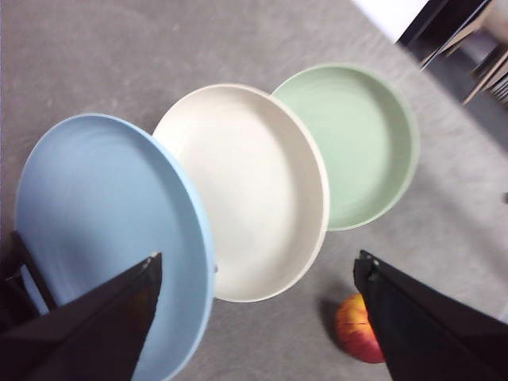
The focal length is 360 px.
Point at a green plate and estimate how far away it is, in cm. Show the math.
Location: (360, 123)
Endpoints: (326, 65), (386, 210)
Apparent span = sqrt((386 - 326)^2 + (210 - 65)^2) = 157 px
Physical span ≈ 17.8 cm
Distance = focal length * physical span / apparent span = 360 * 17.8 / 157 = 40.8 cm
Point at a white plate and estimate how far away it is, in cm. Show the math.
Location: (251, 159)
Endpoints: (214, 85), (291, 285)
Apparent span = sqrt((291 - 214)^2 + (285 - 85)^2) = 214 px
Physical span ≈ 18.7 cm
Distance = focal length * physical span / apparent span = 360 * 18.7 / 214 = 31.5 cm
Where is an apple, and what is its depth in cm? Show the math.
Location: (353, 329)
Endpoints: (344, 301), (365, 362)
Apparent span = sqrt((365 - 344)^2 + (362 - 301)^2) = 65 px
Physical span ≈ 6.6 cm
Distance = focal length * physical span / apparent span = 360 * 6.6 / 65 = 36.6 cm
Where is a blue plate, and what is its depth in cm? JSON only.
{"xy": [106, 200], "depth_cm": 28.5}
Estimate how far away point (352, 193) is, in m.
0.430
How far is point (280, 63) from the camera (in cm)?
66.3
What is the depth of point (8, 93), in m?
0.424
